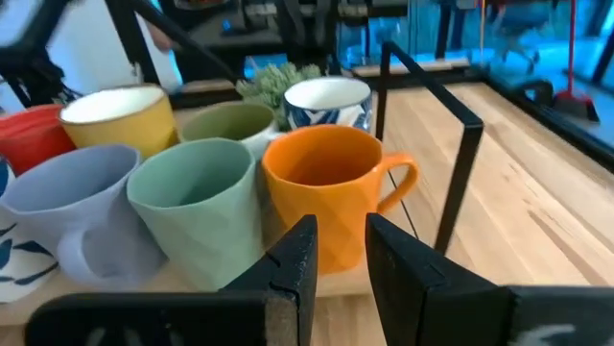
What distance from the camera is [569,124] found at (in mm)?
489

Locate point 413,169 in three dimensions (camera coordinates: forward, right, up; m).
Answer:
(0.244, 0.078, 0.003)

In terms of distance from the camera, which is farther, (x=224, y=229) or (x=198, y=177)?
(x=198, y=177)

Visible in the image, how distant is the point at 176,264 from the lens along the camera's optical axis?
0.769 ft

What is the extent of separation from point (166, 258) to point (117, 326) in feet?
0.89

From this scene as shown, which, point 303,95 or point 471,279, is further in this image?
point 303,95

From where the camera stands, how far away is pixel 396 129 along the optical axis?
546 mm

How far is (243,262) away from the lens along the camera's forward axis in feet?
0.80

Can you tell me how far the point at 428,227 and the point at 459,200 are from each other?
166mm

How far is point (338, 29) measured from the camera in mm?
488

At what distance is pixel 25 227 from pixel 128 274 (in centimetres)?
7.6

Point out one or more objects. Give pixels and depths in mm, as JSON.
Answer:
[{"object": "orange mug", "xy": [332, 192], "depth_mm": 196}]

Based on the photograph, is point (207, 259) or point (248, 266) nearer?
point (207, 259)

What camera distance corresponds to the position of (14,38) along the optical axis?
1.998 feet

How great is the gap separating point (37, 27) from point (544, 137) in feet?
3.19

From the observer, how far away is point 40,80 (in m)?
0.65

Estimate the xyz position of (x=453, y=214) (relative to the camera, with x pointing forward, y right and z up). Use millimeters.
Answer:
(202, 91, -27)

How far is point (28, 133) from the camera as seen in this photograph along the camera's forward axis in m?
0.28
